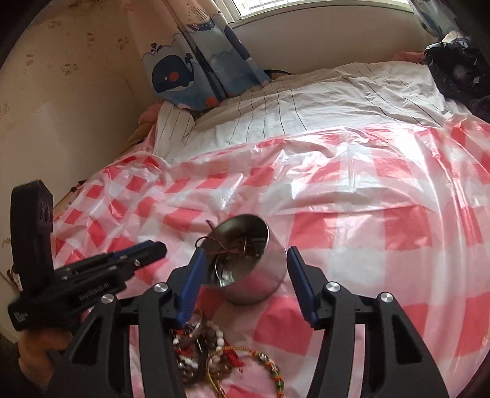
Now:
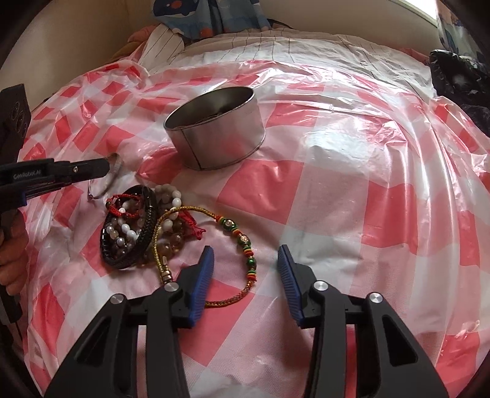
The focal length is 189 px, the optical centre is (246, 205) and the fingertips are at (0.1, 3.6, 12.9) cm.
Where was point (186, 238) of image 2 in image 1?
[232, 367]
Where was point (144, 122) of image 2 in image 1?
[174, 240]
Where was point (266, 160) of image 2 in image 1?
[290, 297]
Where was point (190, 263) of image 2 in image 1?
[237, 384]
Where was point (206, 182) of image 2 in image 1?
[242, 320]
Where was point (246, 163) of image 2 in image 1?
[272, 302]
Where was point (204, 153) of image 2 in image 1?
[235, 298]
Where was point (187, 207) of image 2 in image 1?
[229, 347]
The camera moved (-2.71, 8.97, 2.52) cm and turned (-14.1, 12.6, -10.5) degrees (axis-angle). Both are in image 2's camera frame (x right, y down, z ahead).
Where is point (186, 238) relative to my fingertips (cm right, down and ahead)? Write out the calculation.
Same point in image 1: (232, 367)
Lens distortion: too large to triangulate
Depth by eye ≈ 13.5 cm
Right of the camera ≈ -4.4 cm
Down from the camera ≈ 2.5 cm
Offset = (right, down, depth) - fingertips = (-4.4, 2.5, 13.5) - (0.1, 3.6, 12.9) = (-4.5, -1.1, 0.6) cm
Would the fingertips close on that exact spot? maybe
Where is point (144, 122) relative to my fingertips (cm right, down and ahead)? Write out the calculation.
Same point in image 1: (174, 240)
Lens distortion: too large to triangulate
Depth by eye ≈ 23.4 cm
Right of the camera ≈ -15.3 cm
Down from the camera ≈ -12.6 cm
Offset = (right, down, depth) - fingertips = (-15.3, -12.6, 23.4) - (0.1, 3.6, 12.9) = (-15.4, -16.2, 10.5) cm
Would the fingertips close on that exact spot? no
